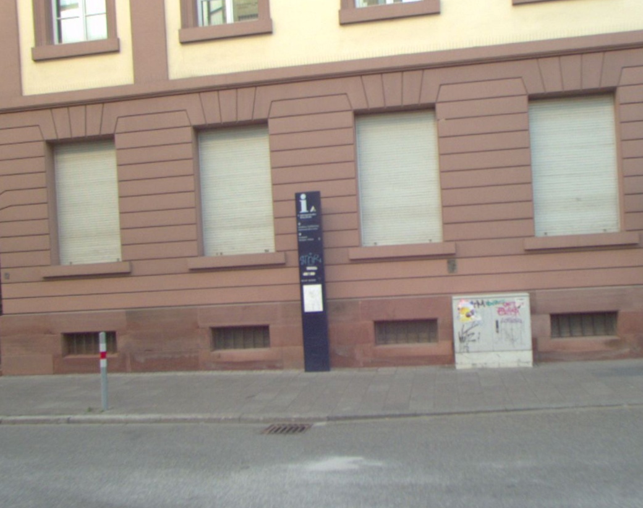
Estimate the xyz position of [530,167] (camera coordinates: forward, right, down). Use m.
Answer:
(8.31, 3.18, -1.30)

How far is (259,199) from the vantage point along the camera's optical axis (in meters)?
9.51

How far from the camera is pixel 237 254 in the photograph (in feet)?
31.4

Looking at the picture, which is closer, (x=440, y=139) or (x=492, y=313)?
(x=492, y=313)

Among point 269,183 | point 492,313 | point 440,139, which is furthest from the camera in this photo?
point 269,183

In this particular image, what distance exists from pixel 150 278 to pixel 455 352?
16.9ft

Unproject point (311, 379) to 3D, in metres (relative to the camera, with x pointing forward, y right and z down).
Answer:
(8.70, -0.11, 1.96)

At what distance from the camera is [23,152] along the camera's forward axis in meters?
10.3

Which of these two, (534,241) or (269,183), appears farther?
(269,183)

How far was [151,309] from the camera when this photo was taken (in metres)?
9.69

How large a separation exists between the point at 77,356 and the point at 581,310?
842 cm

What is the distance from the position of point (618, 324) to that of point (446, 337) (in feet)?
8.39

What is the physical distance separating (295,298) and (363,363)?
59.1 inches

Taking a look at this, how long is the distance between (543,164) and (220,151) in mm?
5232

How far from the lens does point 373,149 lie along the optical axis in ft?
29.8

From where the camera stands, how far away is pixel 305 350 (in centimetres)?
878

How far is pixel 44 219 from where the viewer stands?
10167mm

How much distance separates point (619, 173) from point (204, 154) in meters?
6.60

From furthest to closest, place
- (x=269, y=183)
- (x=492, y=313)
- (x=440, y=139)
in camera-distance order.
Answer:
(x=269, y=183), (x=440, y=139), (x=492, y=313)

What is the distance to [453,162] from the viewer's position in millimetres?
8595

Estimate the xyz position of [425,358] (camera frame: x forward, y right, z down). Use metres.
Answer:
(8.54, 1.64, 1.63)

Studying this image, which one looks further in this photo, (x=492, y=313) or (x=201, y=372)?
(x=201, y=372)

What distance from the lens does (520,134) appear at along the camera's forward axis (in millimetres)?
8347
